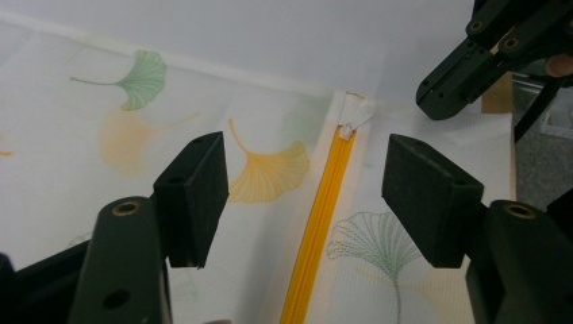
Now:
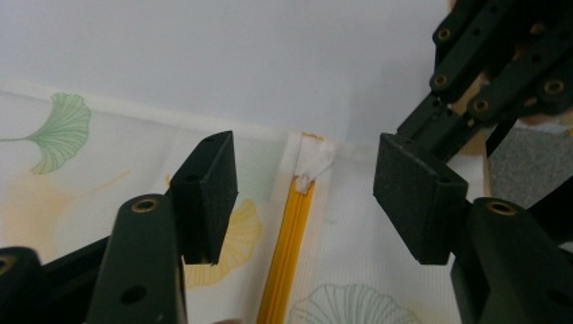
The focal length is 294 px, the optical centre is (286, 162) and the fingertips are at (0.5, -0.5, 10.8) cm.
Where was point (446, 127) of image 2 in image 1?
[477, 64]
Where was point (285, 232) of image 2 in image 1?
[329, 170]
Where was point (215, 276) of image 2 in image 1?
[270, 195]
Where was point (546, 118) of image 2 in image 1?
[570, 60]
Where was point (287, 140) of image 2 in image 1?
[332, 97]
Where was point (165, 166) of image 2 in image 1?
[227, 112]
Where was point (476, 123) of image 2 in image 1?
[504, 61]
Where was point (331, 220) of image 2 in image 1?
[369, 164]
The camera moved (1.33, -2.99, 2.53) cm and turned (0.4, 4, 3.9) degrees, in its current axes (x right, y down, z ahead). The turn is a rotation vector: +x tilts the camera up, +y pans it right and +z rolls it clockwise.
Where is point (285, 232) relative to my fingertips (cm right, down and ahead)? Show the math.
In image 1: (329, 170)
Lens distortion: small
Corrected for the turn = (329, 170) rotated by (-0.4, -4, -3.9) degrees = (309, 170)
Parallax in y = 170 − 232 = -62 px
Pixels from centre = 170 − 162 = 8 px
Depth = (focal length × move down − pixels from centre × move ahead) / parallax = (294 × (-2.99) − 8 × 2.53) / (-62) = (-879.06 − 20.24) / (-62) = -899.3 / (-62) = 14.5 cm
Right of the camera = (x − centre x) × depth / focal length = (285 − 286) × 14.5 / 294 = 0.0 cm
Down from the camera = (y − centre y) × depth / focal length = (232 − 162) × 14.5 / 294 = 3.5 cm
Offset = (right, down, depth) − fingertips = (0.0, 3.5, 14.5) − (0.5, -0.5, 10.8) = (-0.5, 4.0, 3.7) cm
Between the fingers? no
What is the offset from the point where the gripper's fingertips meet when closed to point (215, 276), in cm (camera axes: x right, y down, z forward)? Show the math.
In image 1: (270, 195)
Lens distortion: small
Corrected for the turn = (270, 195) rotated by (-0.4, -4, -3.9) degrees = (252, 199)
Parallax in y = 199 − 276 = -77 px
Pixels from centre = 199 − 162 = 37 px
Depth = (focal length × move down − pixels from centre × move ahead) / parallax = (294 × (-2.99) − 37 × 2.53) / (-77) = (-879.06 − 93.61) / (-77) = -972.67 / (-77) = 12.6 cm
Right of the camera = (x − centre x) × depth / focal length = (215 − 286) × 12.6 / 294 = -3.0 cm
Down from the camera = (y − centre y) × depth / focal length = (276 − 162) × 12.6 / 294 = 4.9 cm
Offset = (right, down, depth) − fingertips = (-3.0, 4.9, 12.6) − (0.5, -0.5, 10.8) = (-3.5, 5.4, 1.8) cm
Between the fingers? no
